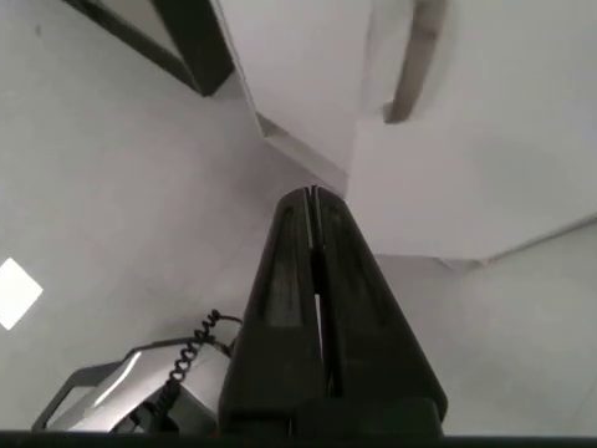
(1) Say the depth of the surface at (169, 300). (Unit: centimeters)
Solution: 93.3
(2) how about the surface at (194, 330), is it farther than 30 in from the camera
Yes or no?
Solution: Yes
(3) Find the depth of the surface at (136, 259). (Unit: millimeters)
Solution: 961
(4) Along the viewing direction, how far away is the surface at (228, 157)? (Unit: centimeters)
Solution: 99.8
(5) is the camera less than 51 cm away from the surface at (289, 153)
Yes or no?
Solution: No
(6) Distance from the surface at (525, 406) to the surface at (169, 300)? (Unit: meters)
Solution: 0.765
